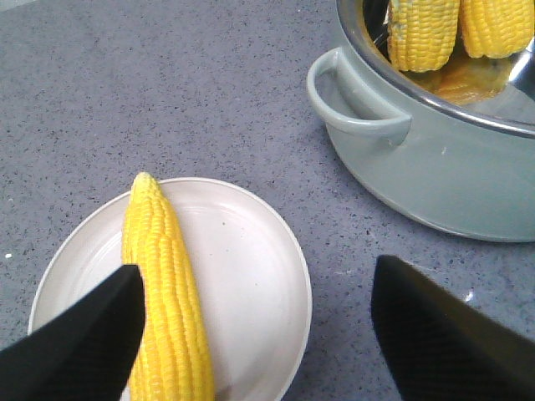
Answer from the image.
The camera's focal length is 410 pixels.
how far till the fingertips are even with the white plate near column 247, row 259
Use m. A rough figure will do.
0.17 metres

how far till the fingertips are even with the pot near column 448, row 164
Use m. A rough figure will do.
0.13 metres

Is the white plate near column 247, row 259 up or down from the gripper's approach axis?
down

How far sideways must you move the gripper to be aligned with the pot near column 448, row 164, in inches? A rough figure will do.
4 inches to the right

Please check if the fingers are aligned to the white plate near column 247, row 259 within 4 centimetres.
no

